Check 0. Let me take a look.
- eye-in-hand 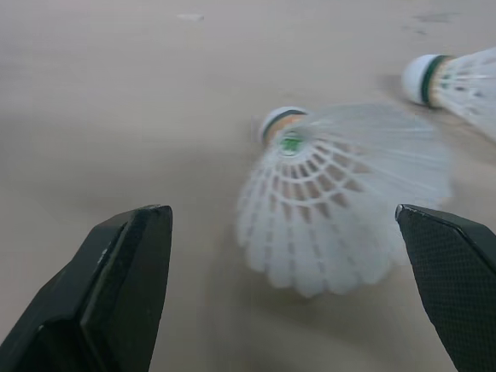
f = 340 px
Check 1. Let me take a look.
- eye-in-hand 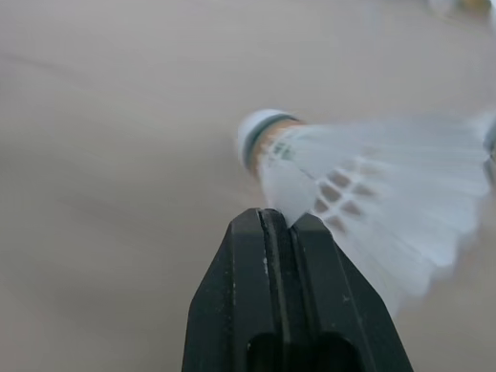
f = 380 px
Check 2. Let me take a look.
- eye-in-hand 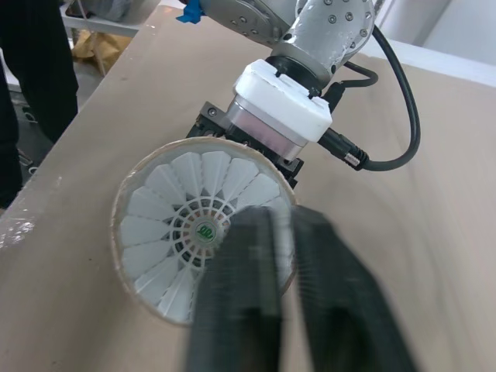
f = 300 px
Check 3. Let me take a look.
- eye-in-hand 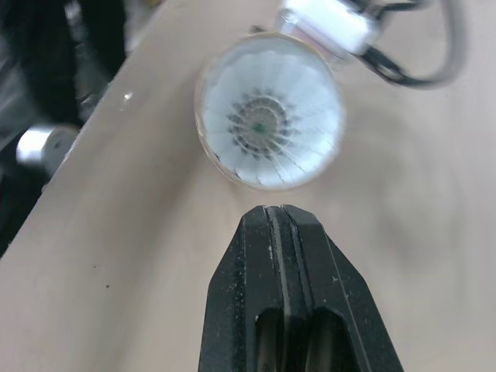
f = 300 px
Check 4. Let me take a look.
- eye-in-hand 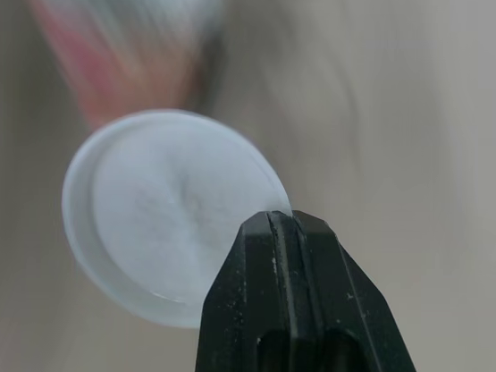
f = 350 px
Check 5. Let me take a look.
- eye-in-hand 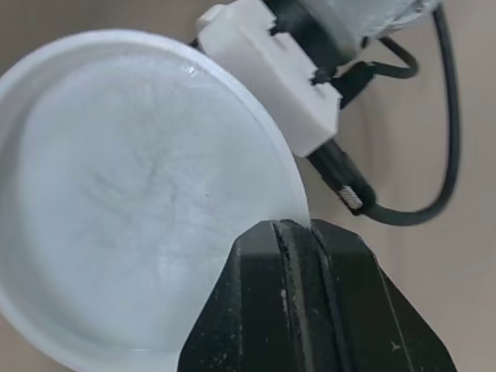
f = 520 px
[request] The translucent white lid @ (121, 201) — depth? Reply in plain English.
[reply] About 110 mm.
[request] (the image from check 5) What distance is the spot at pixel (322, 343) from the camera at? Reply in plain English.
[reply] It's about 62 mm away.
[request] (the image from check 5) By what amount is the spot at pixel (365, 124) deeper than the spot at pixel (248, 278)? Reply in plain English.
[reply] I'd say 239 mm.
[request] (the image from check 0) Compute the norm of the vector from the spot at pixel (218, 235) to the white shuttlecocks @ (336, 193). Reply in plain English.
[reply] About 54 mm.
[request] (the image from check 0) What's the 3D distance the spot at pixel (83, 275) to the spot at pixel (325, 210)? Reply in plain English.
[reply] I get 99 mm.
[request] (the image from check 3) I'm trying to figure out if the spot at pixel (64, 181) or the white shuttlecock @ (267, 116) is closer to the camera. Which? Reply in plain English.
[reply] Going with the white shuttlecock @ (267, 116).
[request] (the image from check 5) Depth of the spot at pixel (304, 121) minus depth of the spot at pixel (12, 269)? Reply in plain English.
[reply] Around 42 mm, I think.
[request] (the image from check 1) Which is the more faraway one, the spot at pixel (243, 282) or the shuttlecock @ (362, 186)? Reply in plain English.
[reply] That would be the shuttlecock @ (362, 186).
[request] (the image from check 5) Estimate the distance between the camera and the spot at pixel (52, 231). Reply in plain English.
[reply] Maybe 108 mm.
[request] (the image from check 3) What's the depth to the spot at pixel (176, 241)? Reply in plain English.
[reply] 242 mm, roughly.
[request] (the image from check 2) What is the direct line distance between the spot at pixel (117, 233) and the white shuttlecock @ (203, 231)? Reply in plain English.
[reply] It comes to 32 mm.
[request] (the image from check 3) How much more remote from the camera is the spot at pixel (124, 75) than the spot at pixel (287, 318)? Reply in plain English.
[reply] Roughly 265 mm.
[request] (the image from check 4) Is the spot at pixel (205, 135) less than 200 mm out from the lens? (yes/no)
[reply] Yes
